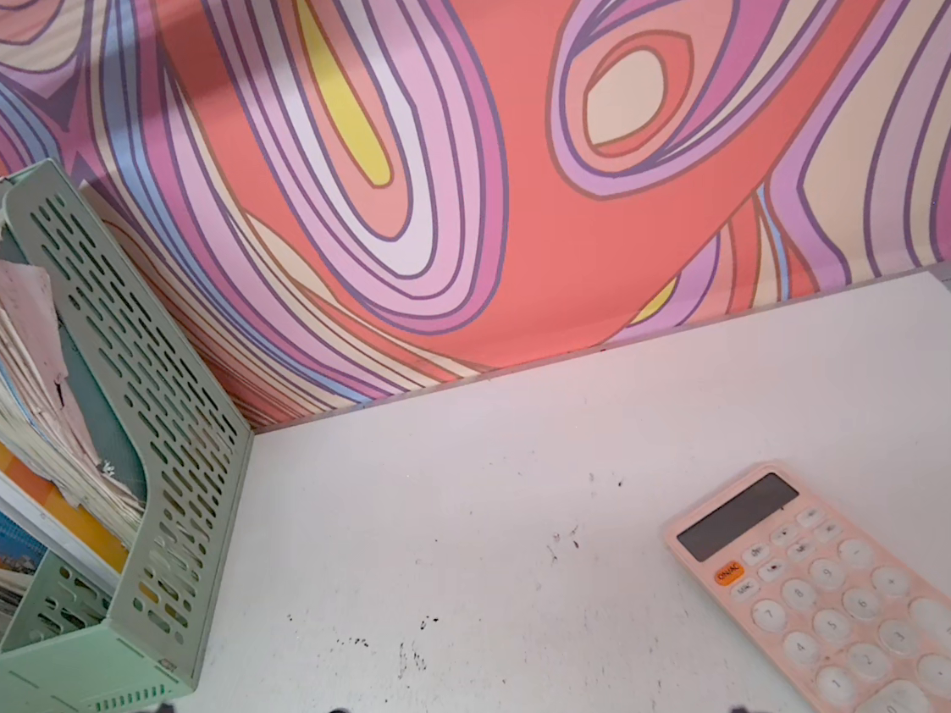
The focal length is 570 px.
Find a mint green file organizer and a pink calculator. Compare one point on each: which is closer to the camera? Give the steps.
Mint green file organizer: pixel (94, 652), depth ≈ 36.6 cm
Pink calculator: pixel (885, 652), depth ≈ 28.1 cm
Comparison: 28.1 < 36.6
Closer: pink calculator
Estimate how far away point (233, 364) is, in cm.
58.6
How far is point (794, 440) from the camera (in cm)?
39.0
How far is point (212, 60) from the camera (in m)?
0.421
